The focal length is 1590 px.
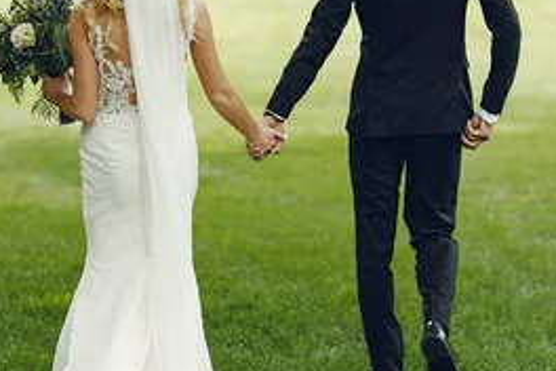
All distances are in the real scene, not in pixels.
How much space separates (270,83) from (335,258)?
27.3 feet

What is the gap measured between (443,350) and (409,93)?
3.26 feet

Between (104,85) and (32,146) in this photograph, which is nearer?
(104,85)

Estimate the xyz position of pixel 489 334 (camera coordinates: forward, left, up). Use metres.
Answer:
(7.21, -0.96, -0.67)

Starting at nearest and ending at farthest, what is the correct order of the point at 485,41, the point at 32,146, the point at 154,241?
the point at 154,241, the point at 32,146, the point at 485,41

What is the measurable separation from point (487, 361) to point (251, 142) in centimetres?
139

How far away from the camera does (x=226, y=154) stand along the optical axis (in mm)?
12785

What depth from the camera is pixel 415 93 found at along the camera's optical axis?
617 centimetres

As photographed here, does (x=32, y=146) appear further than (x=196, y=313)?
Yes

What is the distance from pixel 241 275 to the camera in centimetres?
849

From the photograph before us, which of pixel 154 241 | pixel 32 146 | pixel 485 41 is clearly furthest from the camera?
pixel 485 41

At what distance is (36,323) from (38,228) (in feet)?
7.67

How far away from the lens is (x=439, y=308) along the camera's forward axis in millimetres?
6265

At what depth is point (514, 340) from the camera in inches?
280

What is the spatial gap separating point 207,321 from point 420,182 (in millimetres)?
1657

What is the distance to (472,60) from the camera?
1979 cm

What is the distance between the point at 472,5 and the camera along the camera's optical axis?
81.6 feet

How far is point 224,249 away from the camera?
9126mm

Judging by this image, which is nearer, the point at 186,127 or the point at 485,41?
the point at 186,127

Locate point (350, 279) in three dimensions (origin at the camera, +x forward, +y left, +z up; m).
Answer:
(8.38, -0.38, -0.49)

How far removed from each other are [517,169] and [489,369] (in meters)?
5.36

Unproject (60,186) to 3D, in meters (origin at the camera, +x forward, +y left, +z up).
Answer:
(11.40, 1.55, -0.01)

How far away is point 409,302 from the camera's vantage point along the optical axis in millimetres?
7998
